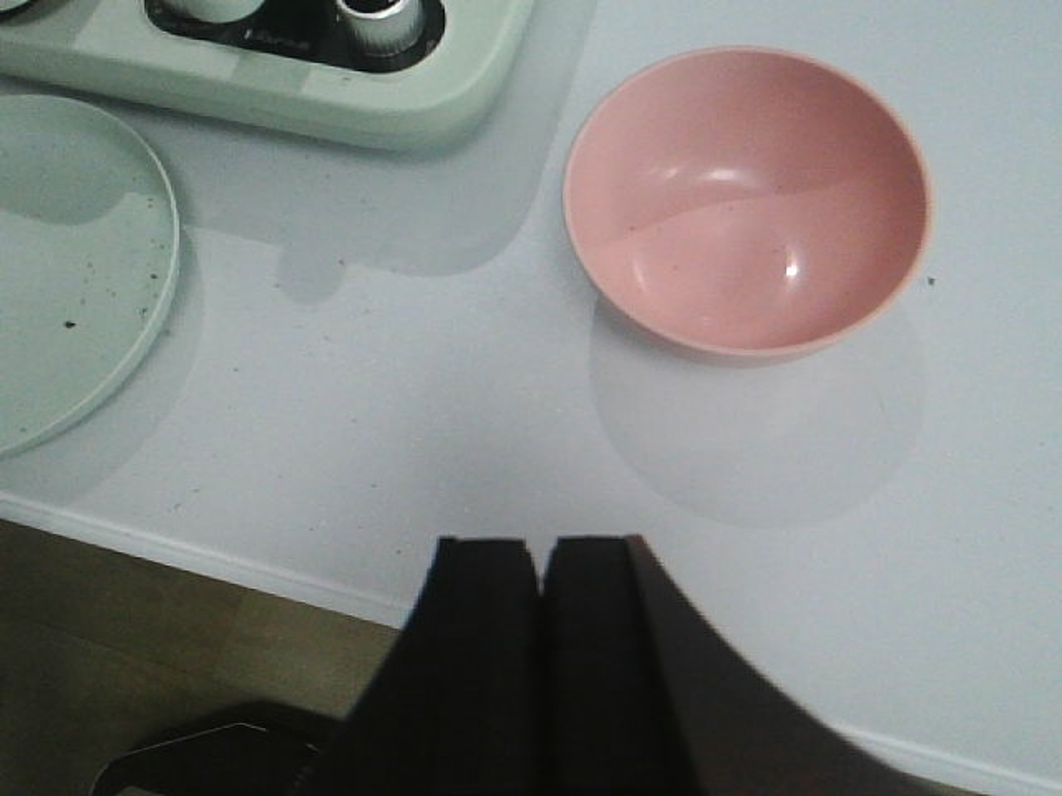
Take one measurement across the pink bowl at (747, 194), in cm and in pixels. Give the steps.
True size ≈ 13.2 cm
Edge pixels: (565, 201), (928, 201)
Size in pixels = 928 - 565 = 363 px
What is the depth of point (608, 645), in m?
0.089
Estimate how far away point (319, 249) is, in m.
0.377
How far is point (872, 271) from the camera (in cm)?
31.0
